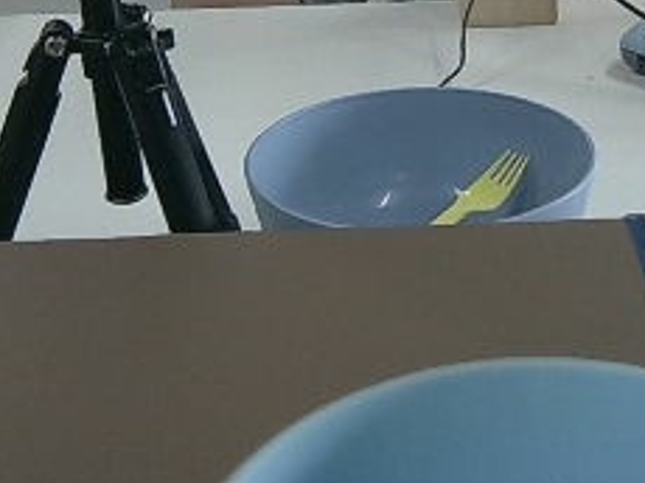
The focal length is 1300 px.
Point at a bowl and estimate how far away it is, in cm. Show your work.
Position in the image: (385, 158)
Opposite edges: (245, 160), (592, 153)
Span in pixels = sqrt((592 - 245)^2 + (160 - 153)^2) = 347 px
True span ≈ 19.5 cm
Depth = focal length * true span / span in pixels = 1300 * 19.5 / 347 = 73.1 cm
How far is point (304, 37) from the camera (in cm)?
120.1
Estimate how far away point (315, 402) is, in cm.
50.0
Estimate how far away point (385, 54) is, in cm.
115.6
